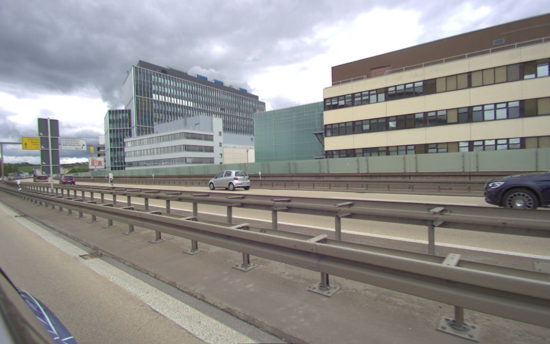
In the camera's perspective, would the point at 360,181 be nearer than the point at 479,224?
No

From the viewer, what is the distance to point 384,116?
41768 millimetres

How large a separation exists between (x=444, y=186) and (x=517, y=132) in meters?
26.2

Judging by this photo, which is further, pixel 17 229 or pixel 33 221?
pixel 33 221

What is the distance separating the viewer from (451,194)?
14119 millimetres

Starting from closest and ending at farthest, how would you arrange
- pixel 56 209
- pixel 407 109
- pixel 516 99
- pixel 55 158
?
1. pixel 56 209
2. pixel 55 158
3. pixel 516 99
4. pixel 407 109

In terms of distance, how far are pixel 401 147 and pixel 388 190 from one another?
27.1 m

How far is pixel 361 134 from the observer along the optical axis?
4379 centimetres

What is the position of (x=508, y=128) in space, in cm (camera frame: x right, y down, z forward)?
(2791, -489, 3363)

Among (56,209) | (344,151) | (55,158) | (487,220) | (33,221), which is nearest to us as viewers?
(487,220)

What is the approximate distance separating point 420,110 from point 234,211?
38180 mm

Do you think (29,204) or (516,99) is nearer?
(29,204)

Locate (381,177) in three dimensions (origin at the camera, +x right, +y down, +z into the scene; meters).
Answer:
(7.08, 0.41, 18.22)

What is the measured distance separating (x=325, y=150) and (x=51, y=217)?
41.3 metres

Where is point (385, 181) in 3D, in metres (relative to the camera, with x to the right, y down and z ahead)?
(6.71, 0.58, 16.79)

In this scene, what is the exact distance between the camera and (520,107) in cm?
3314

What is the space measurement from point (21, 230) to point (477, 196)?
1702 cm

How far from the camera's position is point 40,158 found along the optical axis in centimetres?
1349

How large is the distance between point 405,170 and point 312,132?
40.9 meters

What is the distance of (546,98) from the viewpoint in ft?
104

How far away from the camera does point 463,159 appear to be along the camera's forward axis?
15.3m

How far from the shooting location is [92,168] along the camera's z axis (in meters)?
62.9

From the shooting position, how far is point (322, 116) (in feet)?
185
